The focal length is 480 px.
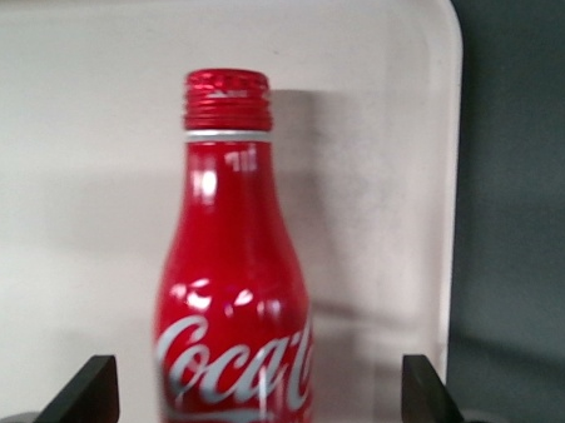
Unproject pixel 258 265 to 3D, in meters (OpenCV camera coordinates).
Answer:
(-0.007, 0.016, 0.147)

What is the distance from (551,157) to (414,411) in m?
0.096

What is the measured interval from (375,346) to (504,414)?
0.052 m

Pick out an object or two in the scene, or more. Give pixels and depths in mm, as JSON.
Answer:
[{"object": "coke bottle", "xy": [236, 324], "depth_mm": 142}, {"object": "tray", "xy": [29, 148], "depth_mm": 210}]

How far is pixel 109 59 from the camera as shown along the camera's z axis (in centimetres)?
19.7

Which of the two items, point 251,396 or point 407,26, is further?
point 407,26

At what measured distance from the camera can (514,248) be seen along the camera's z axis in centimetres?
16.9

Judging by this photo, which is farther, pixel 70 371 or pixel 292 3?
pixel 70 371

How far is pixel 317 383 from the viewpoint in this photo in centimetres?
19.1

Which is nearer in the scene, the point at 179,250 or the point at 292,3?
the point at 179,250

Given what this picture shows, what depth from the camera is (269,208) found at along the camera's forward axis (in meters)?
0.154

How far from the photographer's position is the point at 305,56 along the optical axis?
0.584 feet

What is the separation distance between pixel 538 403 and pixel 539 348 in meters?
0.020

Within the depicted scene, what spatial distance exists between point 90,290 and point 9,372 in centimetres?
6.2

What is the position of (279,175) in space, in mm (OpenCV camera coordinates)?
(-1, -14, 185)

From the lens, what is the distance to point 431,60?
6.60 inches

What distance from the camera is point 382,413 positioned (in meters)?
0.186

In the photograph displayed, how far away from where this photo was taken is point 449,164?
0.169 m
